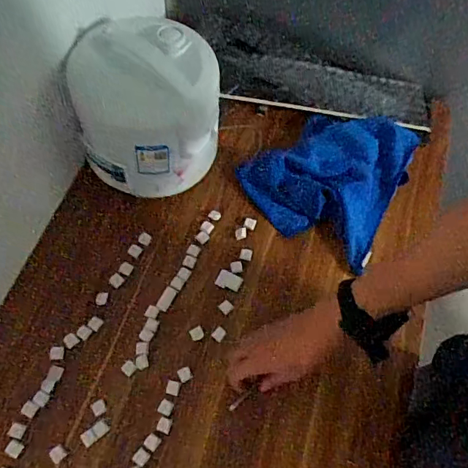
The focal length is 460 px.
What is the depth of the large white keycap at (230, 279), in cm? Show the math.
Edges: (217, 276), (240, 287)
Actual span ≈ 4.0 cm
Span in the image = √((240 - 217)² + (287 - 276)²) = 25 px
Depth = focal length · actual span / span in the image = 460 · 4.0 / 25 = 73.6 cm
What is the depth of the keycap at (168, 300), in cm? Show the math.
Edges: (173, 288), (159, 310)
Actual span ≈ 3.9 cm
Span in the image = √((173 - 159)² + (310 - 288)²) = 26 px
Depth = focal length · actual span / span in the image = 460 · 3.9 / 26 = 69.0 cm
